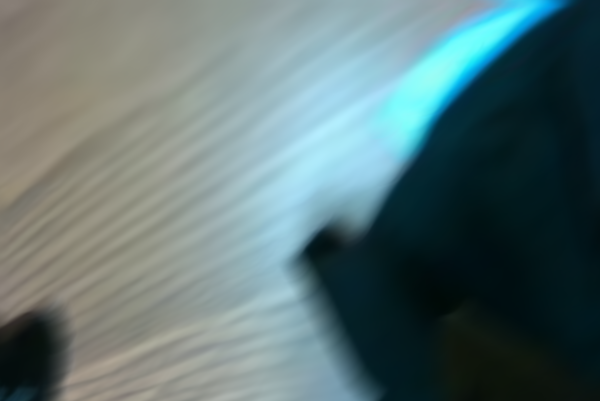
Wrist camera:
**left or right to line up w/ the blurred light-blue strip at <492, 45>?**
right

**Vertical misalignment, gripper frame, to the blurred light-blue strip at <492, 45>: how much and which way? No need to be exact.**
up by 3 cm

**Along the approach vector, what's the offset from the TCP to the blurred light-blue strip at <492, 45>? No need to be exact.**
about 13 cm

